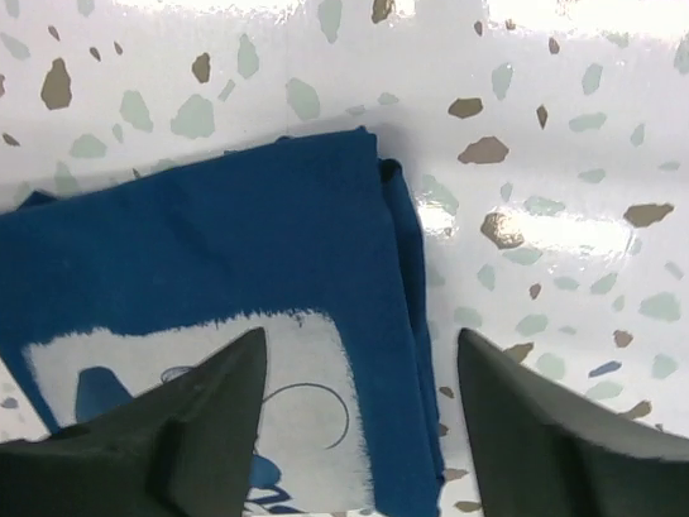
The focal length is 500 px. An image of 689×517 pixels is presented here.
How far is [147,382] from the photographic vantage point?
0.257 m

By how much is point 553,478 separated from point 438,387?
0.683 ft

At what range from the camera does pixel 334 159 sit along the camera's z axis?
0.208m

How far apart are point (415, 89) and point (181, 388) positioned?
0.161 meters

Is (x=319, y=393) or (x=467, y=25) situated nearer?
(x=467, y=25)

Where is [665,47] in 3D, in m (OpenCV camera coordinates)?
(0.123, -0.081, 0.187)

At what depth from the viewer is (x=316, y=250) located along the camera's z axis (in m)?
0.223

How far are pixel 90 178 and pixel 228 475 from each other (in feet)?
0.668

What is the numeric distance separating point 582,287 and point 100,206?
9.13 inches

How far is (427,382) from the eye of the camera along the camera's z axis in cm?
24.9

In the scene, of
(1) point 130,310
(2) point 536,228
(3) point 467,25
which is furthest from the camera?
(1) point 130,310

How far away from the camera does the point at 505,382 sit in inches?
3.85

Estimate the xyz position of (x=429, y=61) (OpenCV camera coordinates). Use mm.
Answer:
(35, -81, 205)

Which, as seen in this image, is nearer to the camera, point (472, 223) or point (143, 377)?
point (472, 223)

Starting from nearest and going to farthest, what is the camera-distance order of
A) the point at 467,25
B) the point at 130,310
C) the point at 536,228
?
the point at 467,25, the point at 536,228, the point at 130,310

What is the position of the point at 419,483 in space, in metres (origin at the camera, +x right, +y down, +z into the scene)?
(0.036, 0.108, 0.232)

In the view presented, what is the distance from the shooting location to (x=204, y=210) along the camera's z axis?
0.756ft

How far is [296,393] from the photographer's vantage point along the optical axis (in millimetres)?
241

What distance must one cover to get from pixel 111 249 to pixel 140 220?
22 millimetres

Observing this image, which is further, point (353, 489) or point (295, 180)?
point (353, 489)

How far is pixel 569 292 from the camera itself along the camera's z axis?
0.772 feet

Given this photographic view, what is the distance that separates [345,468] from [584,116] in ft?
0.628

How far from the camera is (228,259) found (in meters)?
0.233
